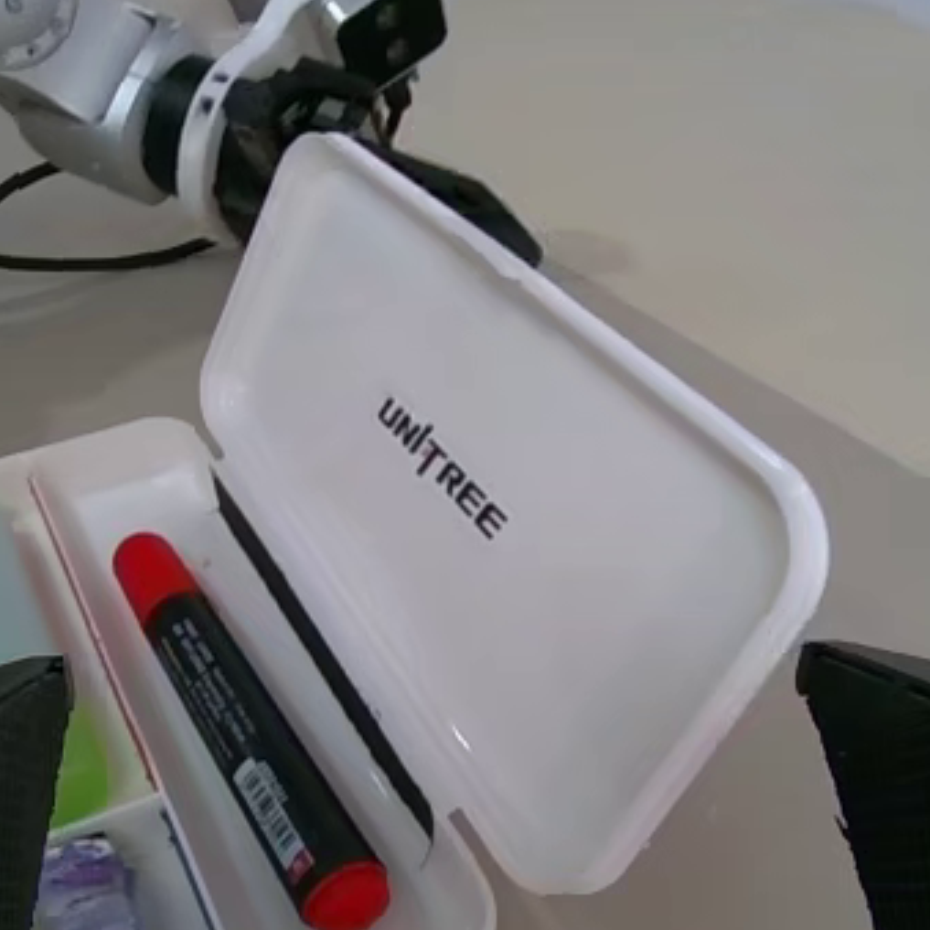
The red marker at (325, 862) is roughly 0.017 m across.
